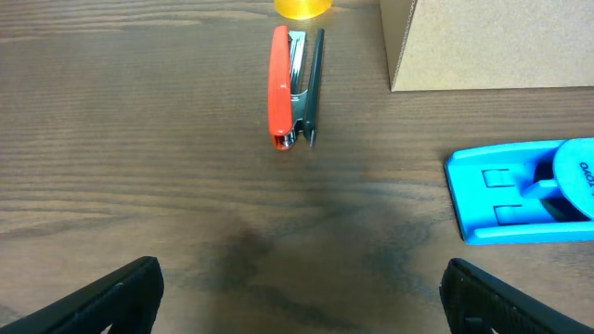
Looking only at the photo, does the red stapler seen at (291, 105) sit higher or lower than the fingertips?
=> higher
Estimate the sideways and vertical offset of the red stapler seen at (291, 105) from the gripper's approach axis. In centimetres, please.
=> left 0.4; up 2.2
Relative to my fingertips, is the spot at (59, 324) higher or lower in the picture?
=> lower
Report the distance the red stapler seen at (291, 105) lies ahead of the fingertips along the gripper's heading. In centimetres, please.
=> 12.6
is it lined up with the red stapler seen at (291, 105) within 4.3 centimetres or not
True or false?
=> true
